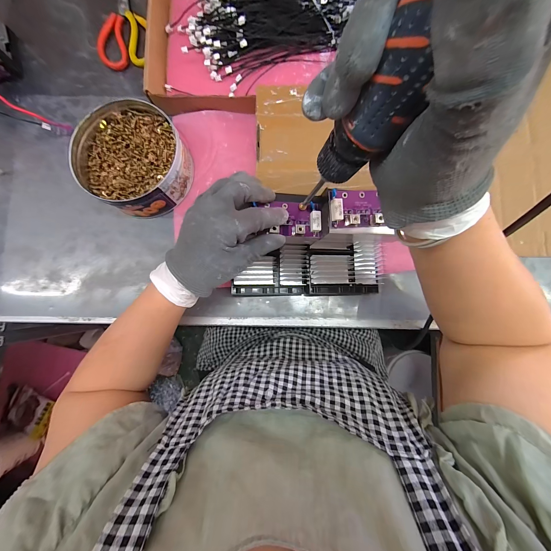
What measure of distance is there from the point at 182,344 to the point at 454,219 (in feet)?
3.797

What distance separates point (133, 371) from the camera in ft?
0.937

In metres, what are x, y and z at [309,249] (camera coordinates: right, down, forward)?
(0.048, -0.036, 0.333)

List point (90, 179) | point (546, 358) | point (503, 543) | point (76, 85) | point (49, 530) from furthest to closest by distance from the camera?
point (76, 85) → point (90, 179) → point (546, 358) → point (49, 530) → point (503, 543)

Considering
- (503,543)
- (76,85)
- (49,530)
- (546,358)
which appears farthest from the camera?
(76,85)

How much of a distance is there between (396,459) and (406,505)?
0.026m

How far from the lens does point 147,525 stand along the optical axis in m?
0.146

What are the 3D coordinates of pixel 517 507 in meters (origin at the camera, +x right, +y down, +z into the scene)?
(0.142, 0.136, 0.140)

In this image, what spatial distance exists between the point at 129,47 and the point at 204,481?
0.605 metres

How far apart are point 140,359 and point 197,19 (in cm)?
50.2

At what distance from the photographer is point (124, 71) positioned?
403 mm

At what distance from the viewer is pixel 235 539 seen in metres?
0.138

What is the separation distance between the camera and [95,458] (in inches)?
7.39

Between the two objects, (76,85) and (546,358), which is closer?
(546,358)

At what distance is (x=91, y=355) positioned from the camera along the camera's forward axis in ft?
0.942

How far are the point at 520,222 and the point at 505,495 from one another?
191mm

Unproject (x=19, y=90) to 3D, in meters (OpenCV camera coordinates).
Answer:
(-0.430, -0.311, 0.404)

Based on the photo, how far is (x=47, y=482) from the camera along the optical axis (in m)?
0.183

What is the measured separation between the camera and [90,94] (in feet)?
1.318

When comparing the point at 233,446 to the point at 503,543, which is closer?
the point at 503,543

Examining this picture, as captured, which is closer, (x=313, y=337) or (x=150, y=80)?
(x=150, y=80)

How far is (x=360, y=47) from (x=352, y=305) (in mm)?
308

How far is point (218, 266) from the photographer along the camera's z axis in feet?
0.769
